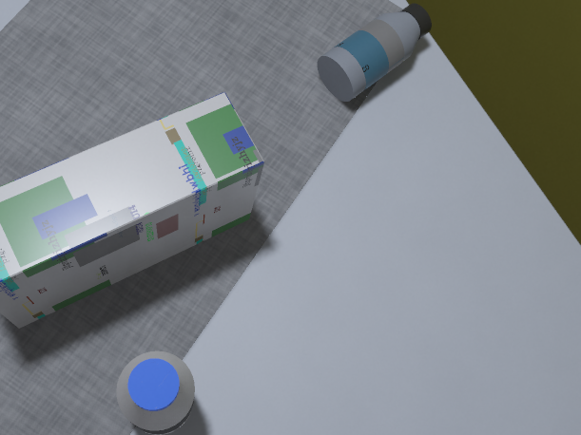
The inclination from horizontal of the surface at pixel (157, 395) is 0°.
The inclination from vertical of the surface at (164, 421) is 26°.
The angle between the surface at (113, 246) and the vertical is 0°.
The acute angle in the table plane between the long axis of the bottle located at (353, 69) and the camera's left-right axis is 41°.
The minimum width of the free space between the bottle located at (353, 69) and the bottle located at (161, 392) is 10.5 inches.
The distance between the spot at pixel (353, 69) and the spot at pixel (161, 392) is 12.4 inches.
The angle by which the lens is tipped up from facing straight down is 20°.
